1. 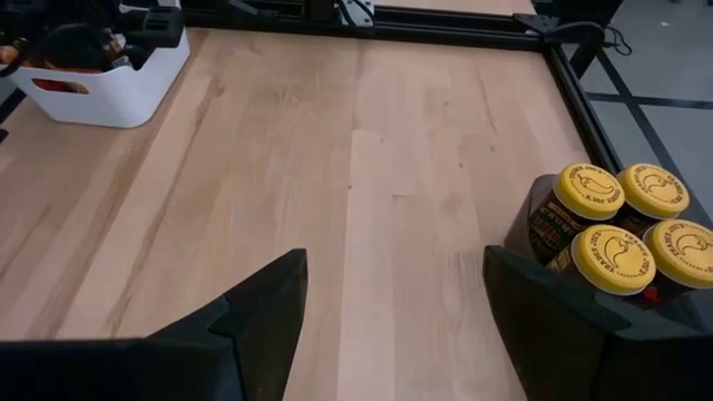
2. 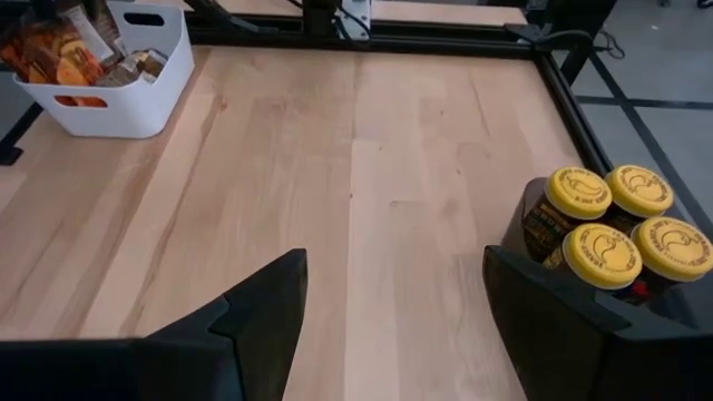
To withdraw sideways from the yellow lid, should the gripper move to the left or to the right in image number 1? left
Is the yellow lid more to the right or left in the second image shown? right
